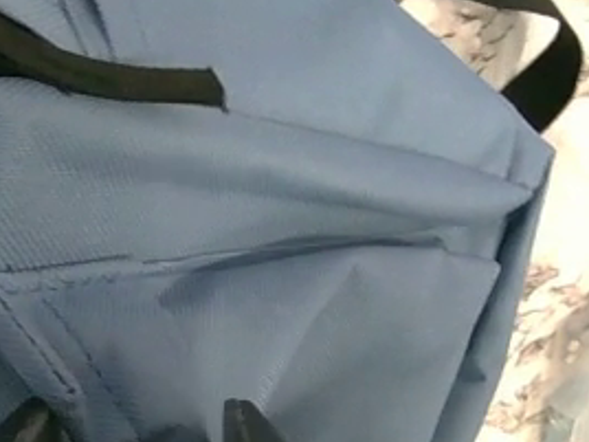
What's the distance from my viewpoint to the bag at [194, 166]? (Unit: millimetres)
161 millimetres

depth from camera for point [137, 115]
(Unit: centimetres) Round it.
15 centimetres

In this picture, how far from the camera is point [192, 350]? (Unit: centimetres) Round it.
16 centimetres

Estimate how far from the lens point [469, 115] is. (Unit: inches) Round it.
9 inches

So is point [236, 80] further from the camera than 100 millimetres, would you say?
Yes

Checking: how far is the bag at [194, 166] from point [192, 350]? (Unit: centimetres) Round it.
3 centimetres

